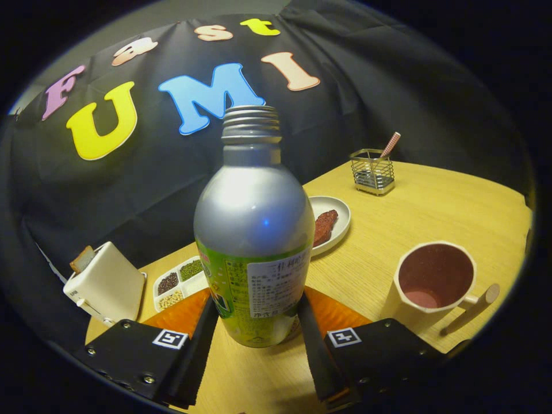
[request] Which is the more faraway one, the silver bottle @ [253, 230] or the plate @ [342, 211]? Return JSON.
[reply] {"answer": "plate"}
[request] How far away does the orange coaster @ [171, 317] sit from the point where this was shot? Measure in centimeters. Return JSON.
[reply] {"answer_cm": 8.1}
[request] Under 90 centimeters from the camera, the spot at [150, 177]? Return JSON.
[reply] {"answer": true}
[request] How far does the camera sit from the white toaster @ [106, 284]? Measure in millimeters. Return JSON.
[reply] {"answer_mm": 216}
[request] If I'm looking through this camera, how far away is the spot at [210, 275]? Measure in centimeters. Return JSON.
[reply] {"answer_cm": 8.7}
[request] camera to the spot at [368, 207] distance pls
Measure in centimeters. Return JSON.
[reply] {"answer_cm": 37.5}
